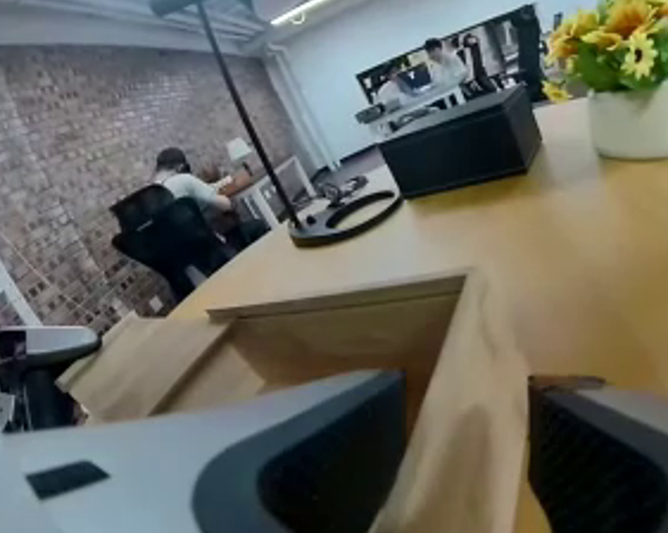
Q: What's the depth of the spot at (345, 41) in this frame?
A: ~4.910 metres
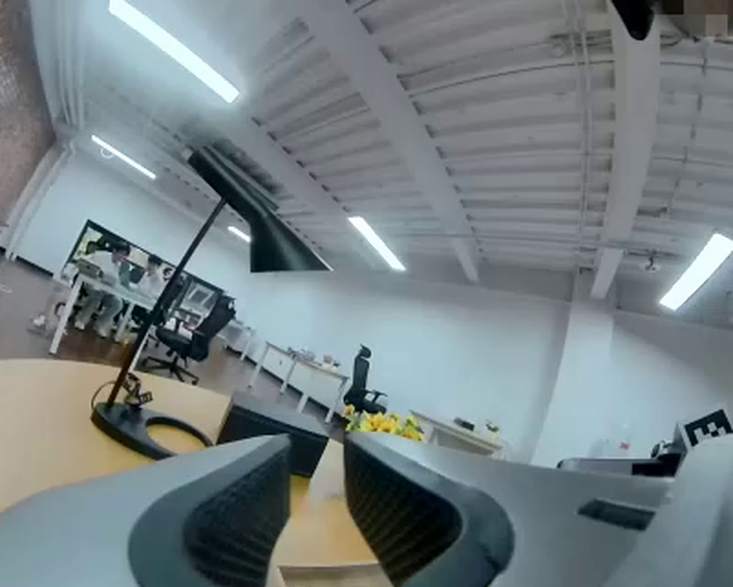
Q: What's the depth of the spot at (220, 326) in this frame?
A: ~2.850 metres
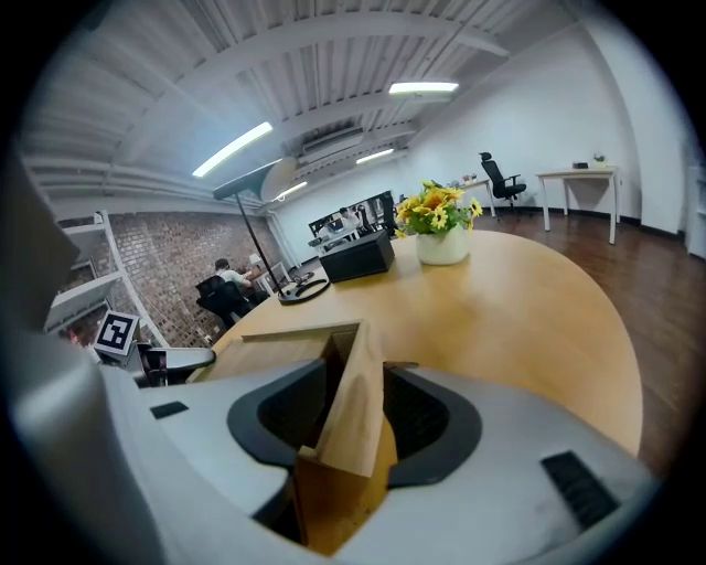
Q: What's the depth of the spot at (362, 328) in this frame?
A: ~0.153 metres
